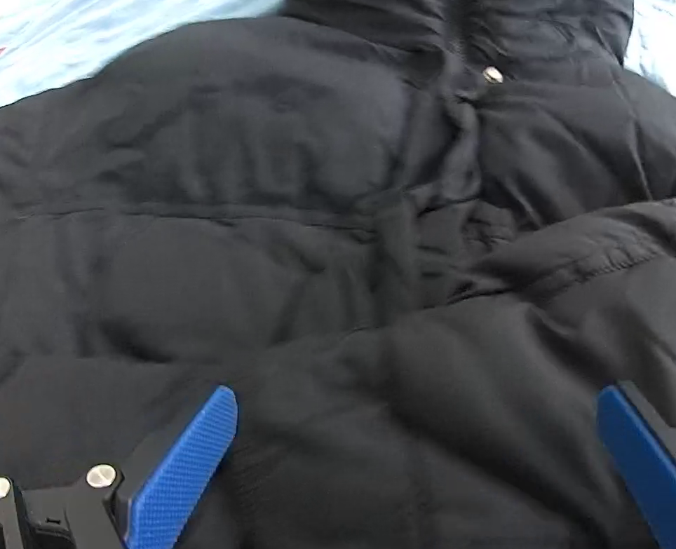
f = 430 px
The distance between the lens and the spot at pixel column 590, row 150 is 7.5 inches.
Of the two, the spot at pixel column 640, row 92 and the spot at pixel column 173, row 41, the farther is the spot at pixel column 173, row 41.
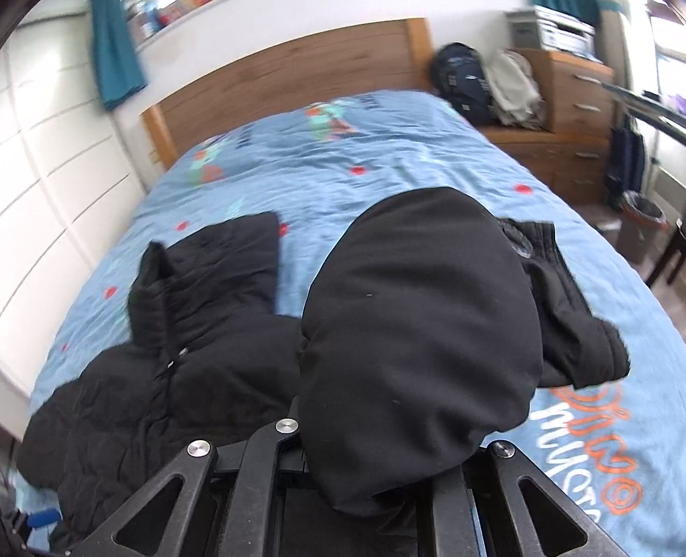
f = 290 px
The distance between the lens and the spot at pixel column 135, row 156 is 51.7 inches.
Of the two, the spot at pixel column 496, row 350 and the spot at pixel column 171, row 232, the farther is the spot at pixel column 171, row 232.
